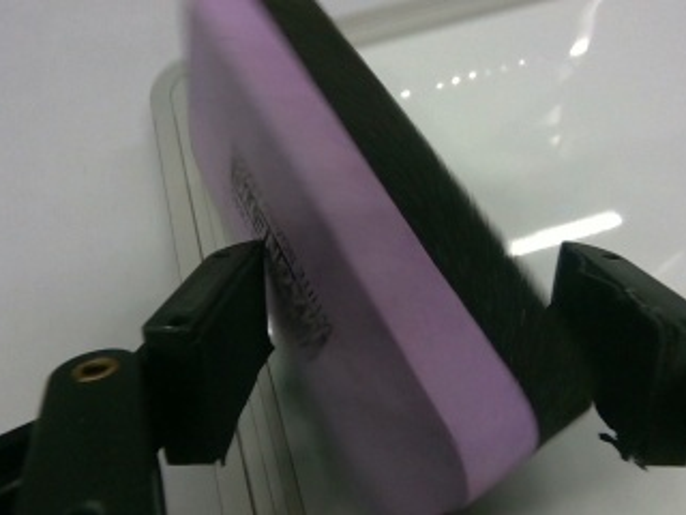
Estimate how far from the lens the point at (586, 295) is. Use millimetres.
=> roughly 84 mm
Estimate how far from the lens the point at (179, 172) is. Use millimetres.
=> roughly 146 mm
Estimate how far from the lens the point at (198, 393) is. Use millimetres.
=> roughly 69 mm
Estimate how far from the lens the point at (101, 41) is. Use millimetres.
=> roughly 192 mm
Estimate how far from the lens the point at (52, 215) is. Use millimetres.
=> roughly 155 mm
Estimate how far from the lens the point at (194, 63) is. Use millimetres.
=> roughly 101 mm
